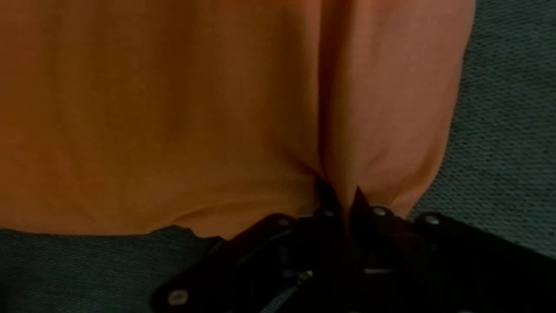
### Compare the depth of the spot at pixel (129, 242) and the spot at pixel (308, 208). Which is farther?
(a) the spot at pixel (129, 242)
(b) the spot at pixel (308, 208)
(a)

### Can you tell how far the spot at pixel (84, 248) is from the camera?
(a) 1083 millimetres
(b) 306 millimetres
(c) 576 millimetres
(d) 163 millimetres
(b)

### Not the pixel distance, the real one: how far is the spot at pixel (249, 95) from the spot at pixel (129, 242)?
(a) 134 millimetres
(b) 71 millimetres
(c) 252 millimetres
(c)

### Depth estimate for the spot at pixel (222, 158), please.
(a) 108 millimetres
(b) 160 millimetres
(b)

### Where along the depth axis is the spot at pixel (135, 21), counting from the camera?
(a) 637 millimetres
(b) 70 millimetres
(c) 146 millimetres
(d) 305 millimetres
(c)

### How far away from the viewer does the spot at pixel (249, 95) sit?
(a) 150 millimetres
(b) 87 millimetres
(a)

